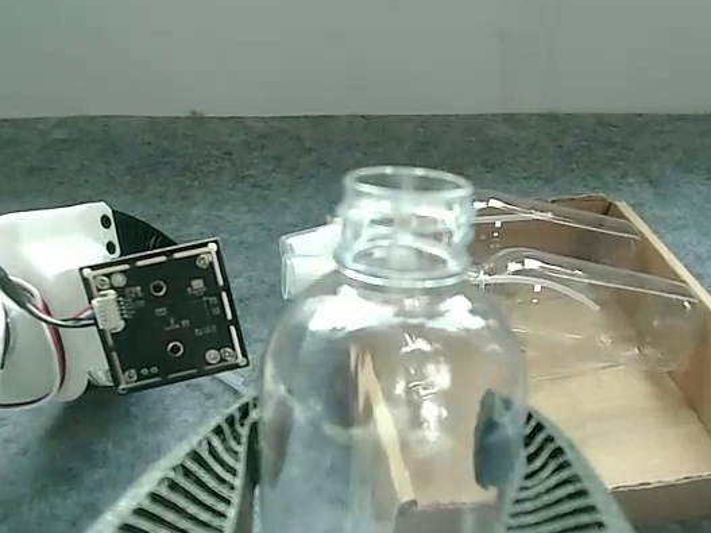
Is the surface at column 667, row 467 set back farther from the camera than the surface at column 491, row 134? No
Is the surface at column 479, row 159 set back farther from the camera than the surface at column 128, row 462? Yes
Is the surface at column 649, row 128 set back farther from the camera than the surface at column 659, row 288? Yes
